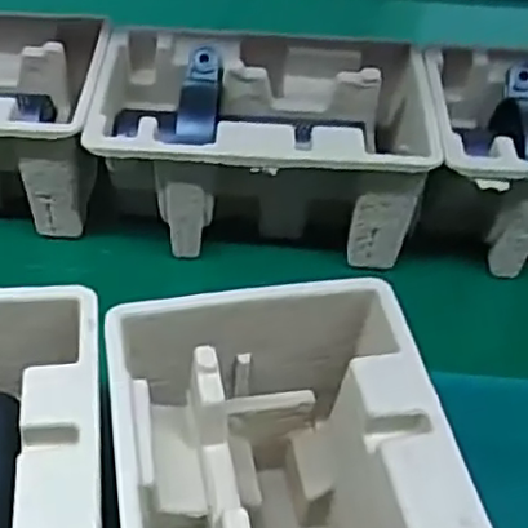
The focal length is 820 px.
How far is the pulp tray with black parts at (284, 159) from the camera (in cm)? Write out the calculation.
Endpoints: (80, 138), (443, 159)
Real size ≈ 25.6 cm
Apparent size = sqrt((443 - 80)^2 + (159 - 138)^2) = 364 px
Depth = focal length * real size / apparent size = 820 * 25.6 / 364 = 57.7 cm
